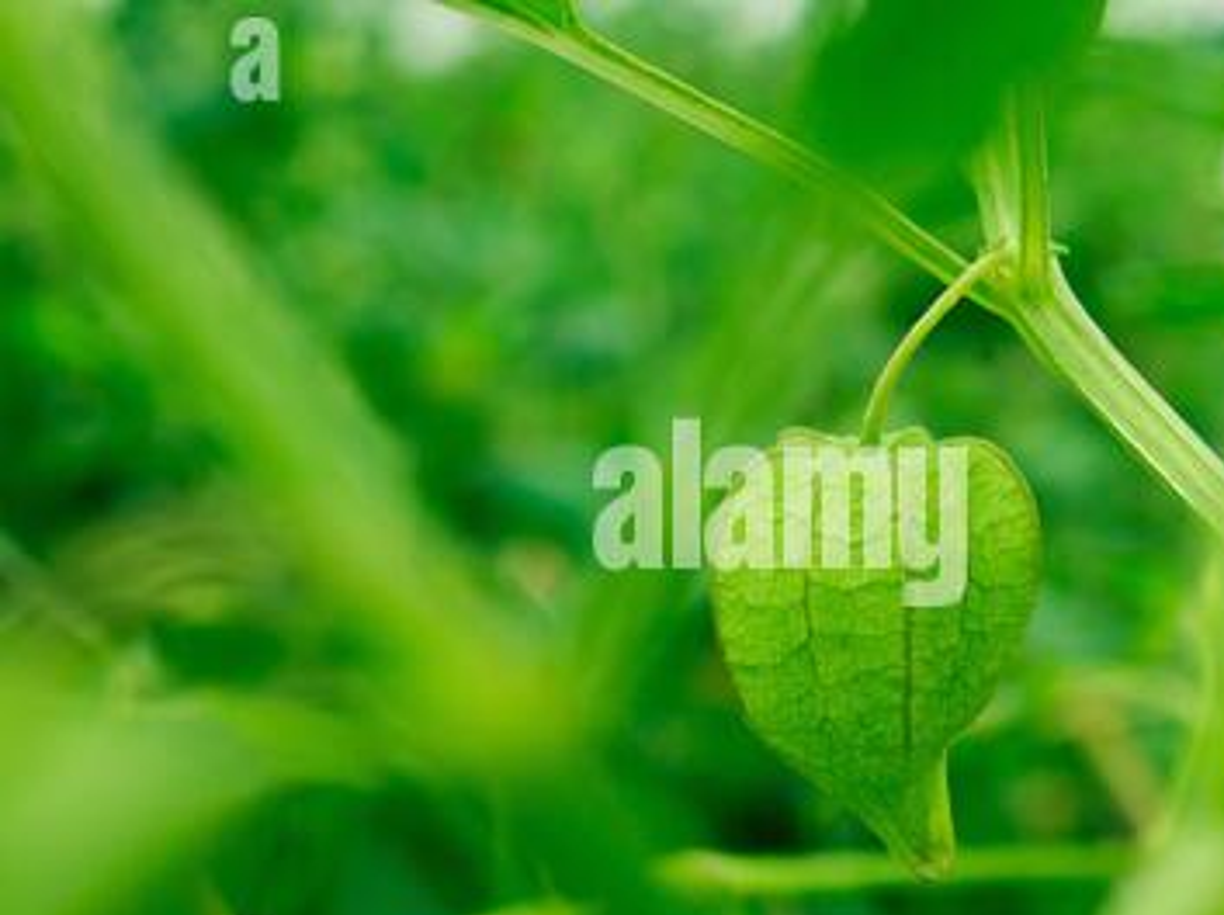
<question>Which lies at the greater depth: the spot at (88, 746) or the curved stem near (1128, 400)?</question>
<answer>The curved stem near (1128, 400) is more distant.</answer>
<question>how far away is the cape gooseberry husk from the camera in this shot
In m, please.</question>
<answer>It's about 0.346 meters away.</answer>
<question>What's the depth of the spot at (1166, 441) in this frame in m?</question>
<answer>Its depth is about 0.329 meters.</answer>
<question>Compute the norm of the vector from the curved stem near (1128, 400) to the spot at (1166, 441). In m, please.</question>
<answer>About 0.006 meters, straight-line.</answer>
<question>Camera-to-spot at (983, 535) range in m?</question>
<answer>Around 0.359 meters.</answer>
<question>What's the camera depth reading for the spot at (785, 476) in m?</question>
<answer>Its depth is about 0.356 meters.</answer>
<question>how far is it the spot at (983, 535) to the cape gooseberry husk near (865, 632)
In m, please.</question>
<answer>Roughly 0.018 meters in a straight line.</answer>
